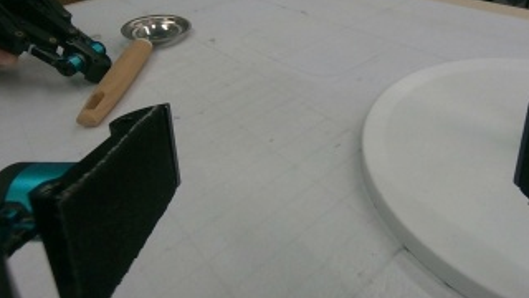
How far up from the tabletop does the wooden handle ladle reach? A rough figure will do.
Its top is 2 cm up.
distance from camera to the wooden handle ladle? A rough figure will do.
I'd estimate 41 cm.
